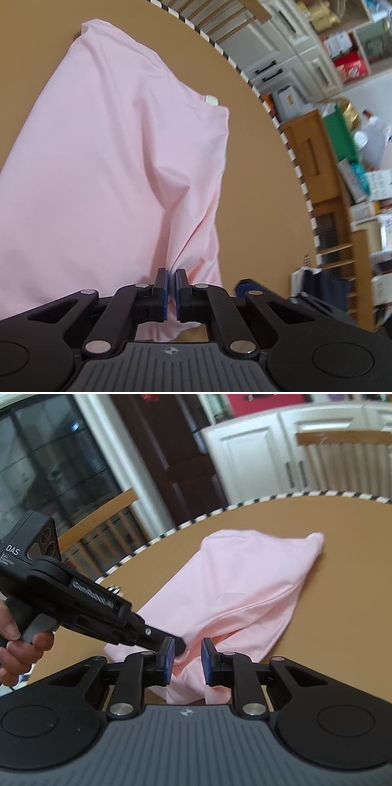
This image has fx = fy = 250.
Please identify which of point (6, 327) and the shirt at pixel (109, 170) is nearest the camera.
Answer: Point (6, 327)
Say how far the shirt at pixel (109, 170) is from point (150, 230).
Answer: 5.6 cm
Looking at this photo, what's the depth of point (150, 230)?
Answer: 19.1 cm
